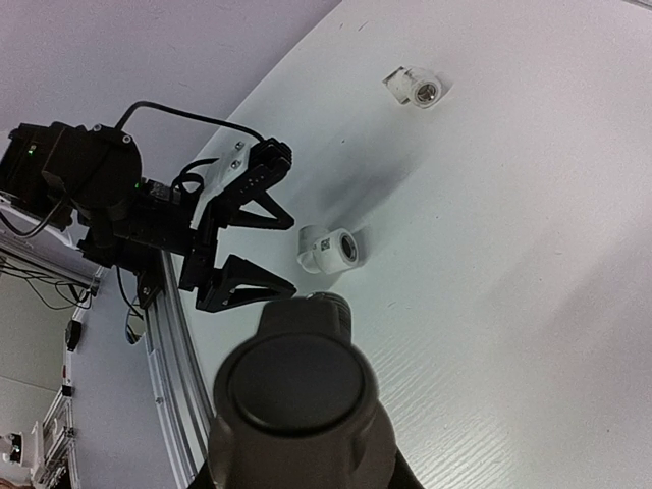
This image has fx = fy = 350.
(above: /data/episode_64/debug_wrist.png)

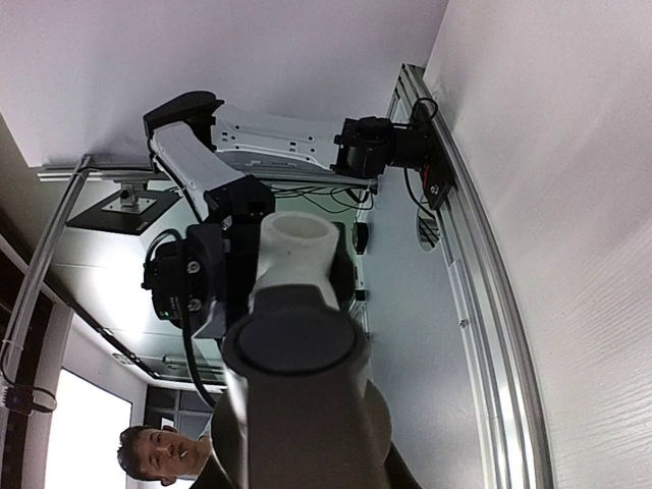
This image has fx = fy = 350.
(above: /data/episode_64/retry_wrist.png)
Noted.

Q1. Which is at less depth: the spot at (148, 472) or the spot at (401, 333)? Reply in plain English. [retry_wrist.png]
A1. Comparing how far the spot at (148, 472) and the spot at (401, 333) are from the camera, the nearer is the spot at (401, 333).

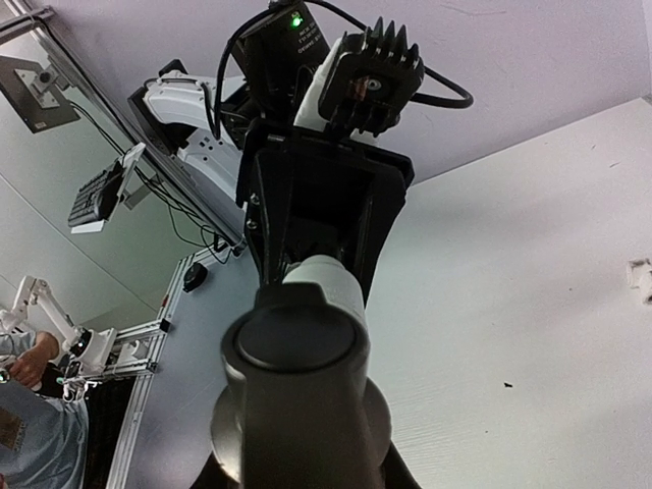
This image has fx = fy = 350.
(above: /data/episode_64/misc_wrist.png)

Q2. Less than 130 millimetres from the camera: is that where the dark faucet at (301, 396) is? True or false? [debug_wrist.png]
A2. True.

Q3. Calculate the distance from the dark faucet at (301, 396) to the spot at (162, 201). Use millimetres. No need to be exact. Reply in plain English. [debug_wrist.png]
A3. The vector from the dark faucet at (301, 396) to the spot at (162, 201) has a length of 259 millimetres.

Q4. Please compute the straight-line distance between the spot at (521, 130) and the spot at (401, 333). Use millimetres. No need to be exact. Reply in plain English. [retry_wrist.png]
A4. The spot at (521, 130) and the spot at (401, 333) are 428 millimetres apart.

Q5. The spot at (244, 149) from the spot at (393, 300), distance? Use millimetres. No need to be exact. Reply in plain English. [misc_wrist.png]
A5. The spot at (244, 149) and the spot at (393, 300) sit about 407 millimetres from each other.

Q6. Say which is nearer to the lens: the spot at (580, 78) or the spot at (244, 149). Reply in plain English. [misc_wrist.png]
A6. In the depth comparison of the spot at (580, 78) and the spot at (244, 149), the closer one is the spot at (244, 149).

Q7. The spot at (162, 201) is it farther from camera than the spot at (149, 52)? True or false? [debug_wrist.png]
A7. False.

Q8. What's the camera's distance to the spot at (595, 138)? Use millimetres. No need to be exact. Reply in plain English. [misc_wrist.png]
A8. The image puts the spot at (595, 138) at a depth of 490 millimetres.

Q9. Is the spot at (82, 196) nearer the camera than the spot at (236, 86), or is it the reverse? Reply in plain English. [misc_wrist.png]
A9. Of the spot at (236, 86) and the spot at (82, 196), the one nearer the lens is the spot at (236, 86).

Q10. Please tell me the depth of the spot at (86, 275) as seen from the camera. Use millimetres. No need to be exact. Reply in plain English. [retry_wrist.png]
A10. The z-distance from the camera to the spot at (86, 275) is 2060 millimetres.

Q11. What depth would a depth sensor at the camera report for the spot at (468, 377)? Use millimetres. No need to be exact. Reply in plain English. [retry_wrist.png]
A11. The spot at (468, 377) lies at roughly 383 millimetres from the camera.

